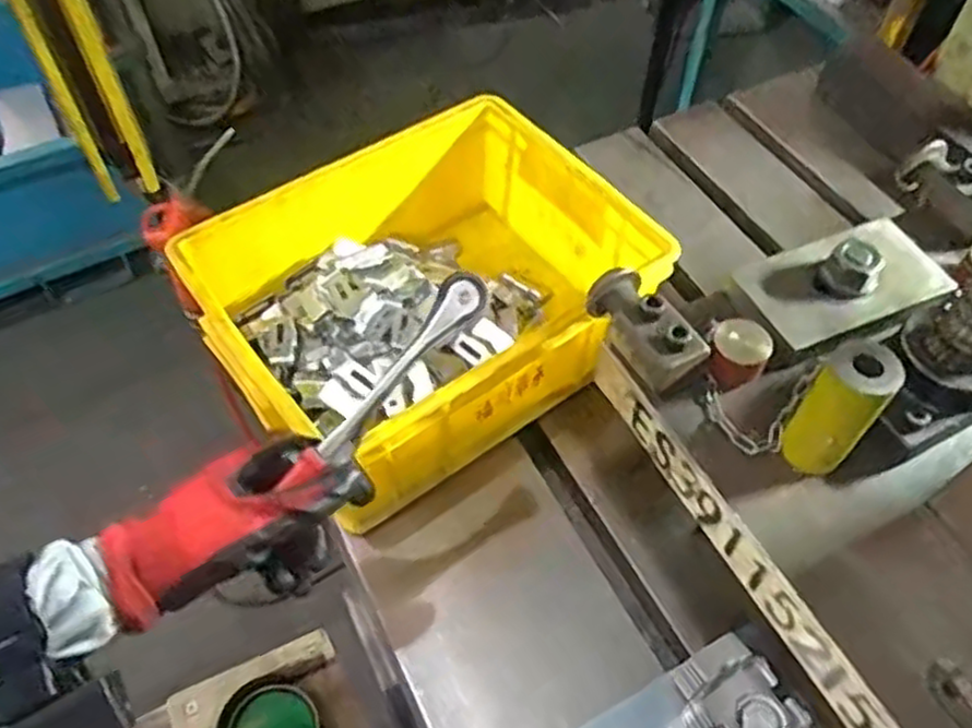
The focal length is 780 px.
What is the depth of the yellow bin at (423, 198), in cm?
67.1
